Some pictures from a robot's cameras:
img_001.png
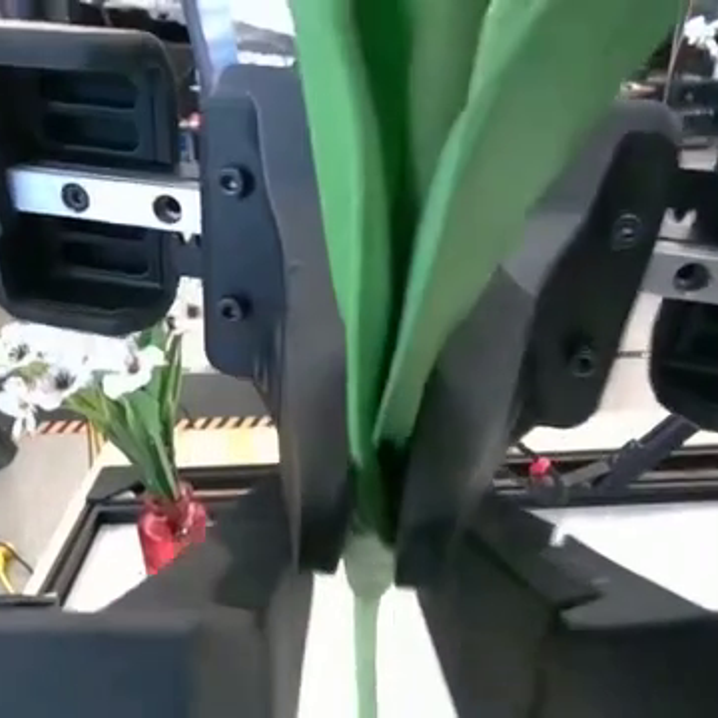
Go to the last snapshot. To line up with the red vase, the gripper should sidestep left.
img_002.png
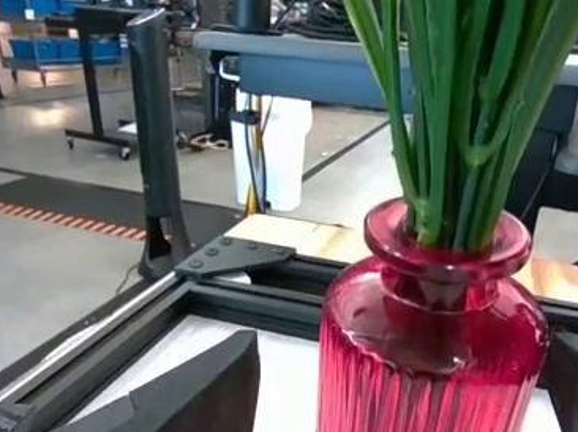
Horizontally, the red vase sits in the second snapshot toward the right.
